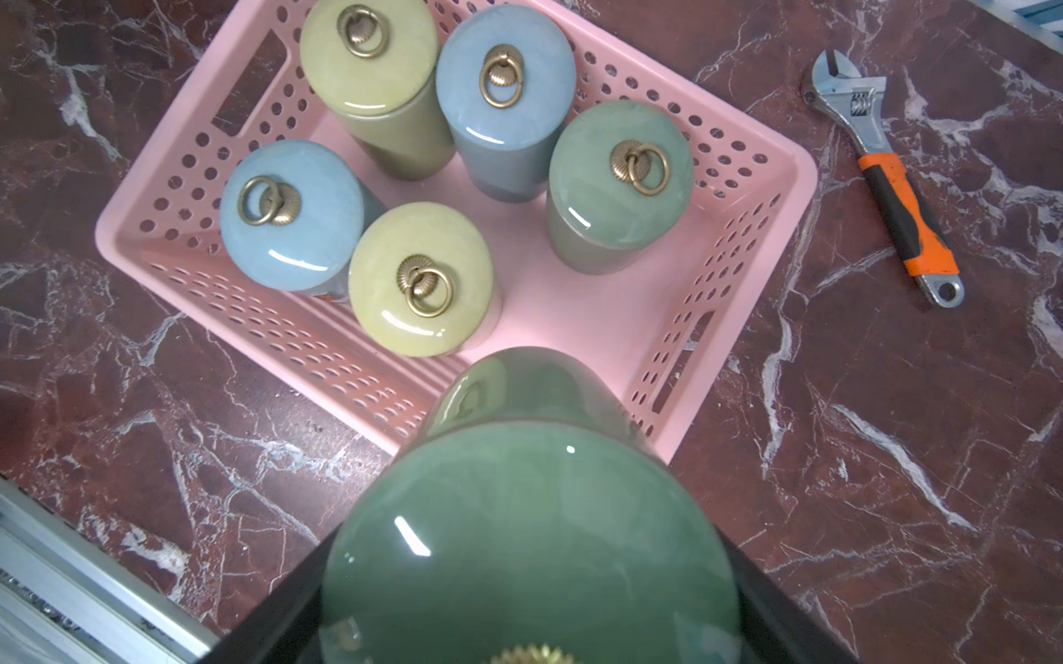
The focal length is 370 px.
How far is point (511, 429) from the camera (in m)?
0.07
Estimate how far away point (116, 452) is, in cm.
28.9
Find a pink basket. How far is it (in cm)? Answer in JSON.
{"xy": [799, 171], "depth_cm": 20.9}
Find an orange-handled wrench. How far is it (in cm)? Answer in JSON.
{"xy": [885, 171], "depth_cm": 28.0}
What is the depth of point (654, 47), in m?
0.30
